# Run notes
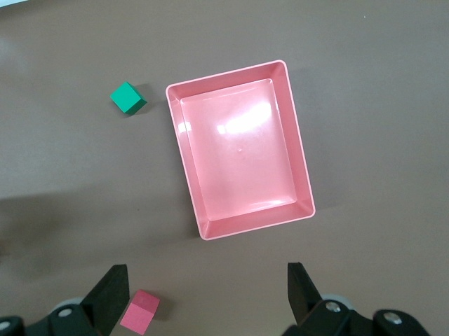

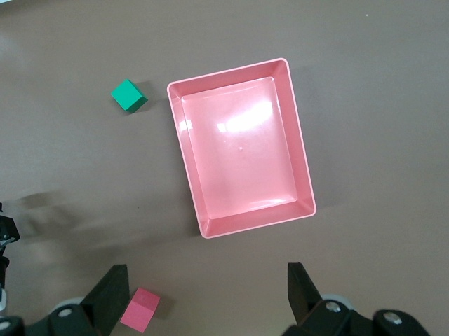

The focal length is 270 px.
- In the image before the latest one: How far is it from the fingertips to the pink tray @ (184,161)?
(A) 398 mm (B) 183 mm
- (A) 398 mm
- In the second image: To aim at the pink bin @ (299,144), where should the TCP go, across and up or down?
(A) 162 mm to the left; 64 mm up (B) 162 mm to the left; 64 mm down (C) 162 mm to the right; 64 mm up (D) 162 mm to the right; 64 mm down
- (C) 162 mm to the right; 64 mm up
